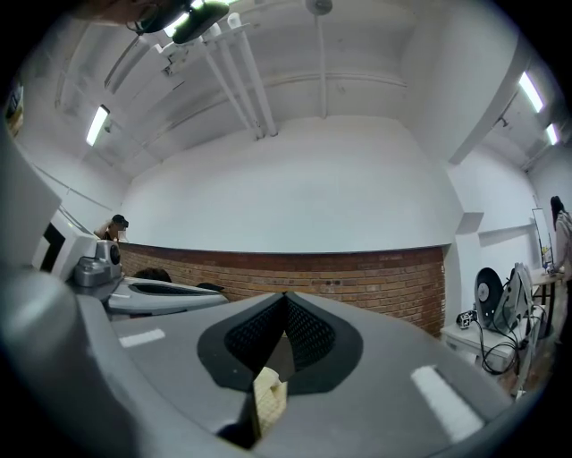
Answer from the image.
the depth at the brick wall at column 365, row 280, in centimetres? 93.7
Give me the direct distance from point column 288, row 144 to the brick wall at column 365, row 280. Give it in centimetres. 152.4
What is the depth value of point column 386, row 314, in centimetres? 81.5
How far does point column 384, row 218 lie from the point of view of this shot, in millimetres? 925
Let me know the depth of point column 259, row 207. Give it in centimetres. 117.2
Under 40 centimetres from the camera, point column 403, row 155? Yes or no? No
